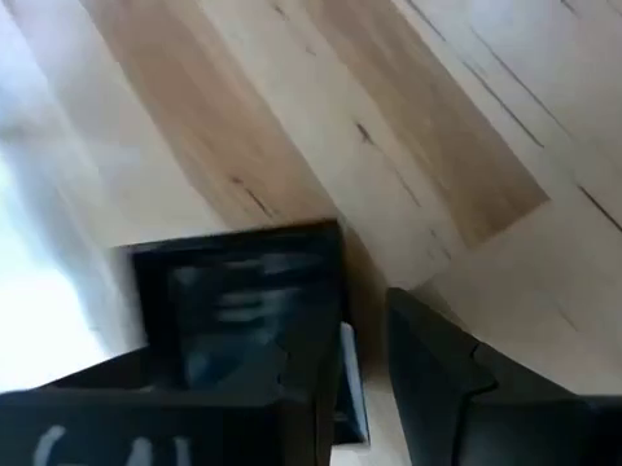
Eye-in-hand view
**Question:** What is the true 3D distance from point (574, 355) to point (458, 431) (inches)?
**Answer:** 1.8

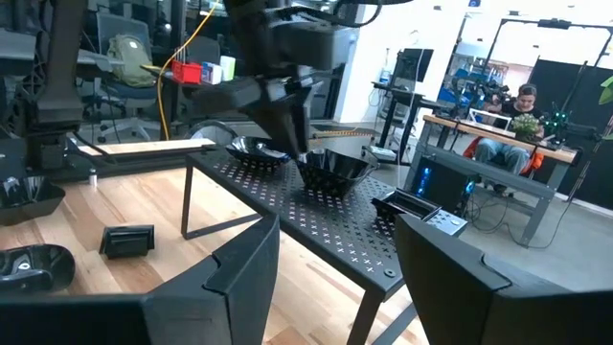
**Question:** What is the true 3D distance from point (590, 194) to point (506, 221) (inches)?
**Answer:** 70.1

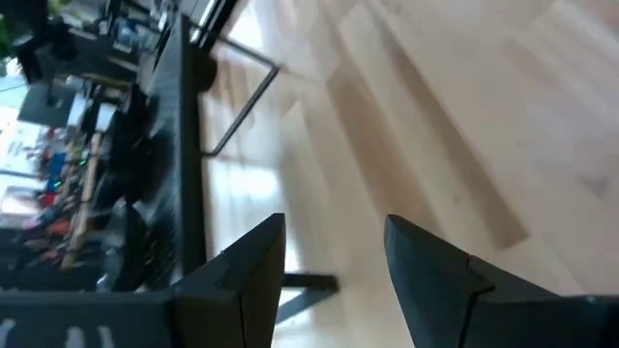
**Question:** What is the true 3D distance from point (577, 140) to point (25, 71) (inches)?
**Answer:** 19.3

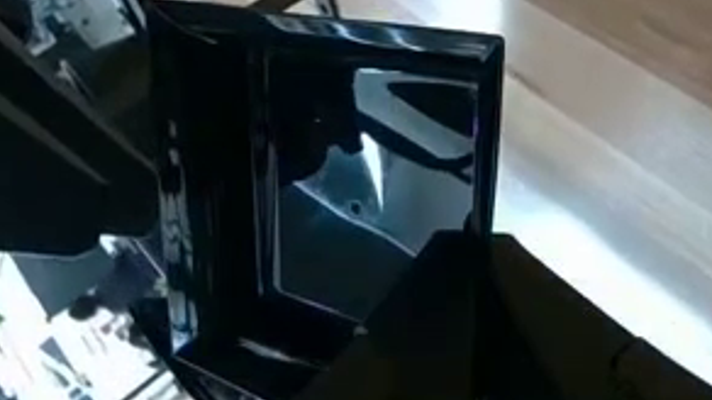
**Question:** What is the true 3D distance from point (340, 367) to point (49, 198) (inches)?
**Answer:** 2.6

